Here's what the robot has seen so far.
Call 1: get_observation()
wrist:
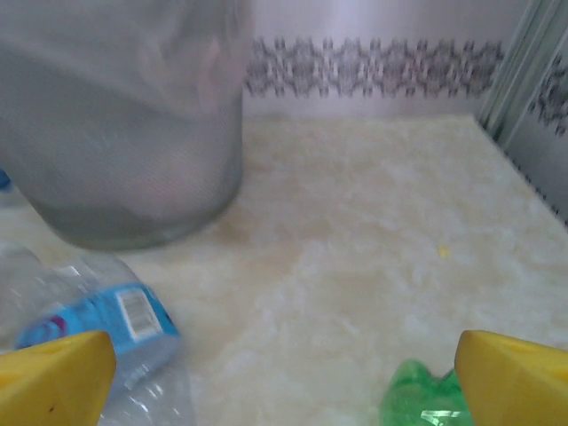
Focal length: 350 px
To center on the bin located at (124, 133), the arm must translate left.
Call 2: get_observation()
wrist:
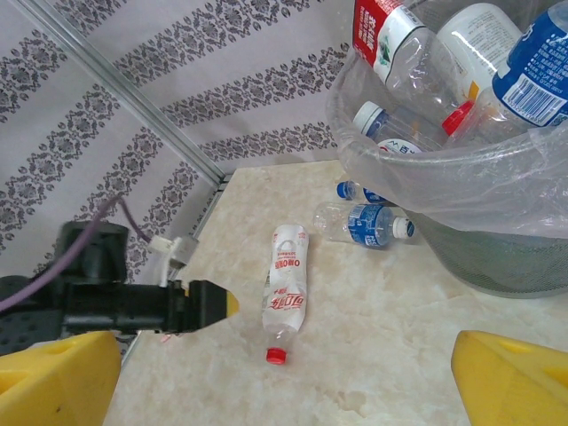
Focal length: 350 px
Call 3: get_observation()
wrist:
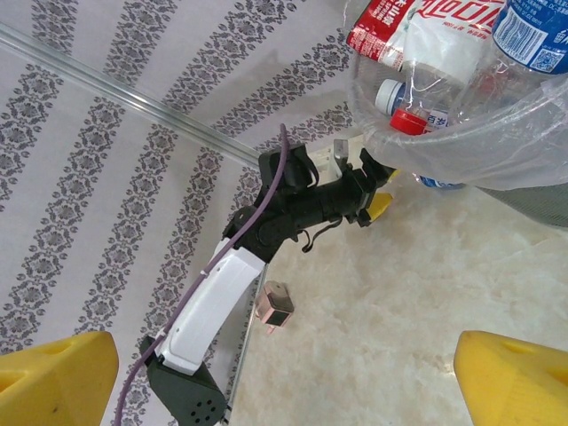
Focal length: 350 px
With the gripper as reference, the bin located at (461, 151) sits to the right.
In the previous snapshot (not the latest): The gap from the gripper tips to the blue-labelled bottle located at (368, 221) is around 447 millimeters.
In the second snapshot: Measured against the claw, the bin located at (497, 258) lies right.
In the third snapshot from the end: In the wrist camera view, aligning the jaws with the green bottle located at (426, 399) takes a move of 73 millimeters right and 91 millimeters down.
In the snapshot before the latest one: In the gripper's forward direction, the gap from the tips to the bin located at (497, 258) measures 222 millimeters.
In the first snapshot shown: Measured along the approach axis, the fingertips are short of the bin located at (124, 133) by 168 millimeters.
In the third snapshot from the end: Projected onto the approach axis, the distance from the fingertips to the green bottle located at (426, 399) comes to 51 millimeters.
